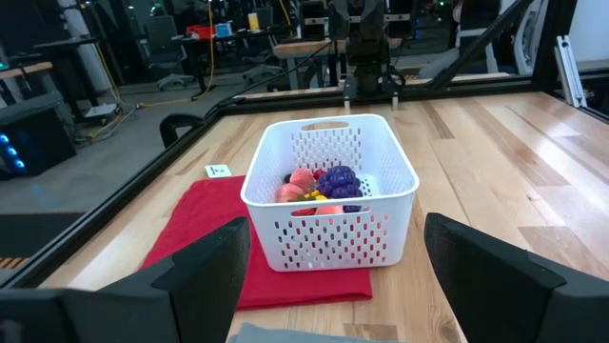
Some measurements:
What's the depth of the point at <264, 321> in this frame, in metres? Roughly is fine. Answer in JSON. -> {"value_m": 0.26}
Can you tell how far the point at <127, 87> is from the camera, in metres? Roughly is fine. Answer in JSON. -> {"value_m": 4.77}
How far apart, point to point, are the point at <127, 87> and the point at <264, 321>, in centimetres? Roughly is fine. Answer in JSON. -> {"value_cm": 550}
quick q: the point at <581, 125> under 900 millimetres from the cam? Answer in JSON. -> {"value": true}
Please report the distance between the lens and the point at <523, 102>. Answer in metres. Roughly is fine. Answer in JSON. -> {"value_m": 0.66}
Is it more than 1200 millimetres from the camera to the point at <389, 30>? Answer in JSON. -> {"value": false}
